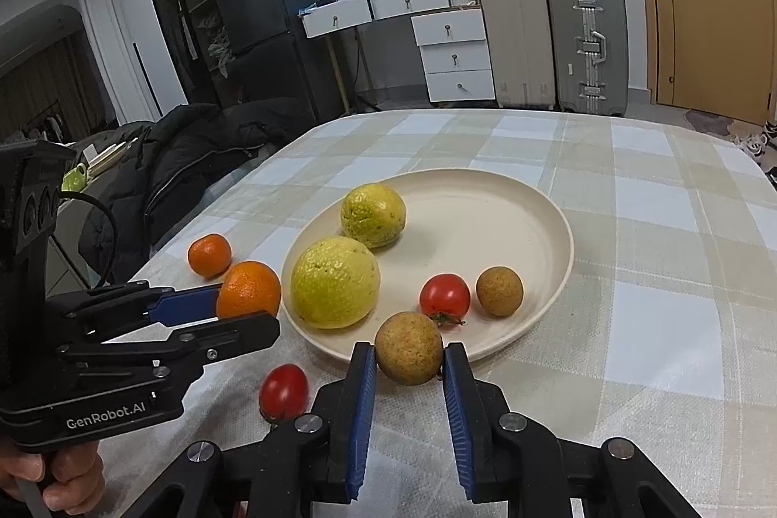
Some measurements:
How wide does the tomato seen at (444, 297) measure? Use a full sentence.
The real width of the tomato seen at (444, 297) is roughly 0.030 meters.
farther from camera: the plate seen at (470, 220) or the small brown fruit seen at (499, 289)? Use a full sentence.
Of the plate seen at (470, 220) and the small brown fruit seen at (499, 289), the one farther from the camera is the plate.
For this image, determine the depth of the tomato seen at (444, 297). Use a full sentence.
By my estimate, the tomato seen at (444, 297) is 0.203 meters from the camera.
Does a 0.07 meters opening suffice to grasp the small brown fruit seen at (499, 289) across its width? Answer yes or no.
Yes
